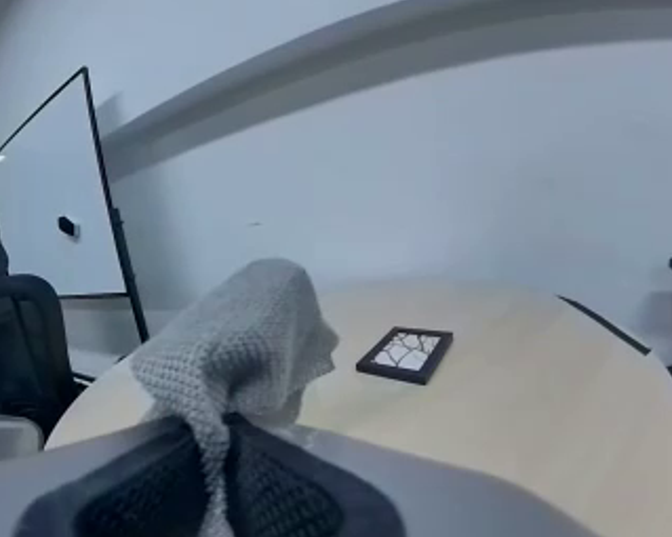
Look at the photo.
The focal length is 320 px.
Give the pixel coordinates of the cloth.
(234, 342)

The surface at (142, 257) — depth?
approximately 127.7cm

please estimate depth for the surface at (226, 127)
approximately 103.3cm

